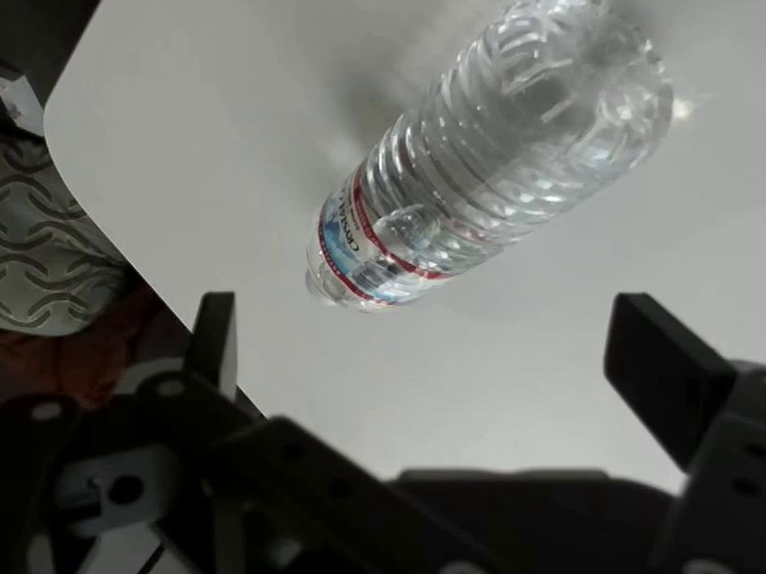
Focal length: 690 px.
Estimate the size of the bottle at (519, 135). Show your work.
Actual size ≈ 16.1 cm
Edge pixels: (341, 304), (634, 28)
Size in pixels = √((634 - 341)² + (304 - 28)²) = 403 px
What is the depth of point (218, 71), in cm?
37.1
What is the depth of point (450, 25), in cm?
27.2
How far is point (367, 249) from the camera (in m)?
0.283
